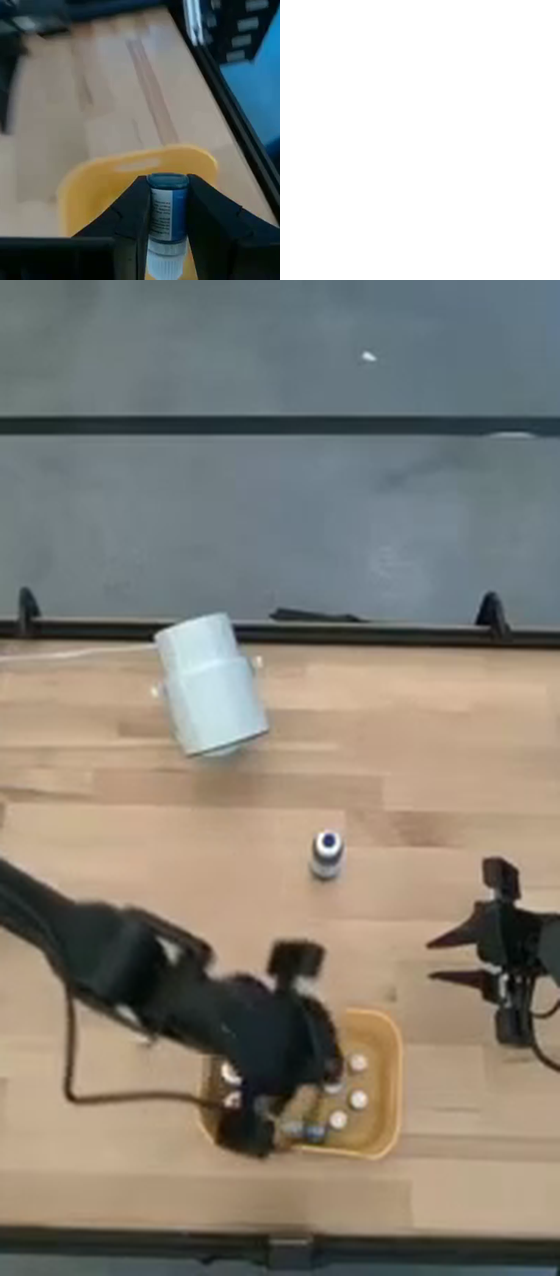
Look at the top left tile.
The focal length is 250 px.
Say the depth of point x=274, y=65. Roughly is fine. approximately 144 cm
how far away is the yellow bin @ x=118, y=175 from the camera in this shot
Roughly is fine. approximately 26 cm
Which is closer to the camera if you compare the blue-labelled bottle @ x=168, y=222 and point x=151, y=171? the blue-labelled bottle @ x=168, y=222
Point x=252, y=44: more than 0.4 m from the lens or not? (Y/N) Y
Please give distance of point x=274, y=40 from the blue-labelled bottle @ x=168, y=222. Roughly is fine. approximately 180 cm
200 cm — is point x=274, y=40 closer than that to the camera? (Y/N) Y
